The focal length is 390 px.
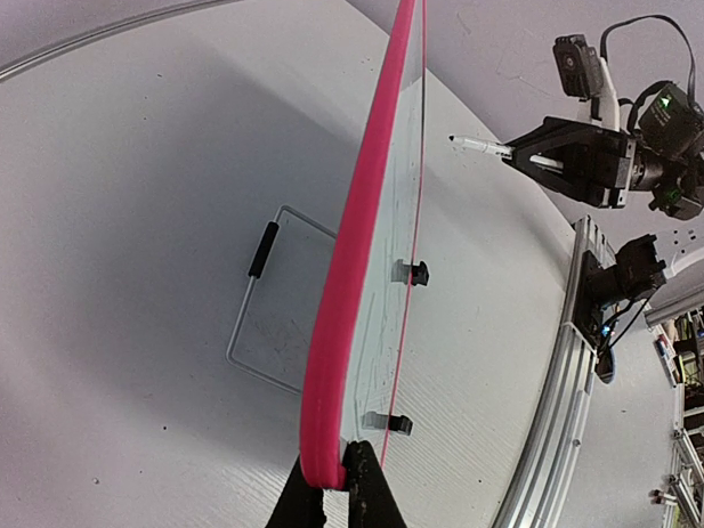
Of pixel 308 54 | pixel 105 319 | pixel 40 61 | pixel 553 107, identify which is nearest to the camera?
pixel 105 319

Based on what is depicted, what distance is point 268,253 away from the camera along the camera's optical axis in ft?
1.096

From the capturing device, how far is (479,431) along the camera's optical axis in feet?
1.236

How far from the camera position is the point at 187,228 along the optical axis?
31.0 cm

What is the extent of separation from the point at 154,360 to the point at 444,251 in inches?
13.32

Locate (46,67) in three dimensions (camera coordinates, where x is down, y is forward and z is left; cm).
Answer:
(-21.1, 28.9, 32.7)

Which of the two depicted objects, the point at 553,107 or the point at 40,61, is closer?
the point at 40,61

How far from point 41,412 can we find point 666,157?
0.572 meters

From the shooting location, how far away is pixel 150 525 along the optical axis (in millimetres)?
203

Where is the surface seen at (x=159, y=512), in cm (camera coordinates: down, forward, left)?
(17.6, 21.1, 13.4)

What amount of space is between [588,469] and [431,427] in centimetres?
30.0

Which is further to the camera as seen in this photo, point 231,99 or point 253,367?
point 231,99

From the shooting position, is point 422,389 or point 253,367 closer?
point 253,367

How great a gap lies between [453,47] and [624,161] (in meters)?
0.518

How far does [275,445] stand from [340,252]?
25.9cm

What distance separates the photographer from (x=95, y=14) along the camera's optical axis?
1.127 ft

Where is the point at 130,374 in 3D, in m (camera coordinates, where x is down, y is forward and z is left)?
(0.081, 0.242, 0.159)

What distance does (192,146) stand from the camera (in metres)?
0.343

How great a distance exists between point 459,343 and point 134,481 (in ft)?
1.119

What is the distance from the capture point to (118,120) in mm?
312

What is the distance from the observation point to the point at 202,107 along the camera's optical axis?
367 mm

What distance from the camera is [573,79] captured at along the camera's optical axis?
268 millimetres

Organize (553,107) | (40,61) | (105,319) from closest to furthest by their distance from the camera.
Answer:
1. (105,319)
2. (40,61)
3. (553,107)
